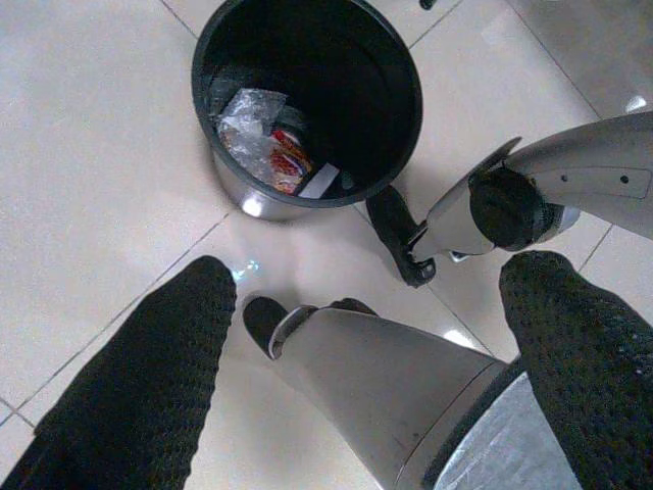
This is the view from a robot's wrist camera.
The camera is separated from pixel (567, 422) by 2.9 in.
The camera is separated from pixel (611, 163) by 11.0 in.
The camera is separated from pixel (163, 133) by 23.5 in.
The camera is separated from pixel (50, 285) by 21.4 in.
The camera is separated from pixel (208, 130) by 15.8 in.
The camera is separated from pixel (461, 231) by 18.1 in.
